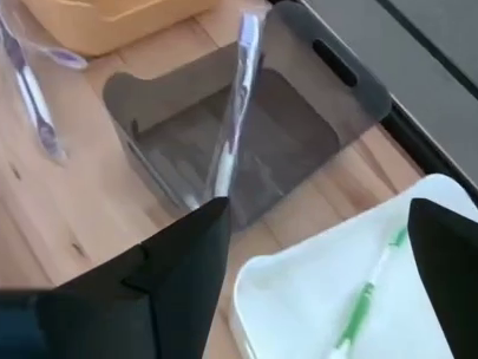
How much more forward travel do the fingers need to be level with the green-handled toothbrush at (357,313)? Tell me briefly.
0.138 meters in the pointing direction.
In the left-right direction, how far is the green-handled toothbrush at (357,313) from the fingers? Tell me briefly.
Just about 0.046 meters to the right.
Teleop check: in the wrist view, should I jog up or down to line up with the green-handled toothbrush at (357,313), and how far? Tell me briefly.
Jog 0.170 meters down.
